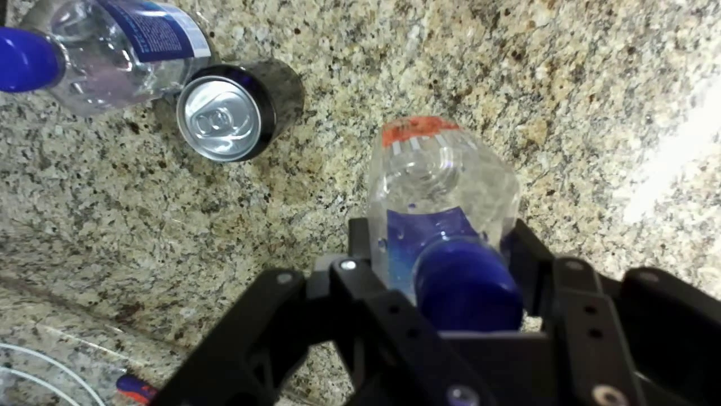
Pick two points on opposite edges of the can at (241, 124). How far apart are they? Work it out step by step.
Actual size ≈ 6.0 cm
Edges: (236, 65), (245, 160)
Size in the image = sqrt((245 - 236)^2 + (160 - 65)^2) = 95 px
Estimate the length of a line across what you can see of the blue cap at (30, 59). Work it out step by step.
Actual size ≈ 2.8 cm
Edges: (30, 31), (30, 90)
Size in the image = 90 - 31 = 59 px
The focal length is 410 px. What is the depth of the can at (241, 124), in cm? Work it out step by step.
Distance = focal length * actual size / size in the image = 410 * 6.0 / 95 = 25.9 cm
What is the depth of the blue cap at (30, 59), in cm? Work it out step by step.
Distance = focal length * actual size / size in the image = 410 * 2.8 / 59 = 19.5 cm
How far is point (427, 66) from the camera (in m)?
0.356
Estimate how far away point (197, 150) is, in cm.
26.9
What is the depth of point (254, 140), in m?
0.264
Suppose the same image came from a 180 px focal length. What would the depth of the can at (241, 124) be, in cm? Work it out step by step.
Distance = focal length * actual size / size in the image = 180 * 6.0 / 95 = 11.4 cm
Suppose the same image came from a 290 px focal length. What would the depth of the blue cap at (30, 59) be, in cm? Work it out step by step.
Distance = focal length * actual size / size in the image = 290 * 2.8 / 59 = 13.8 cm
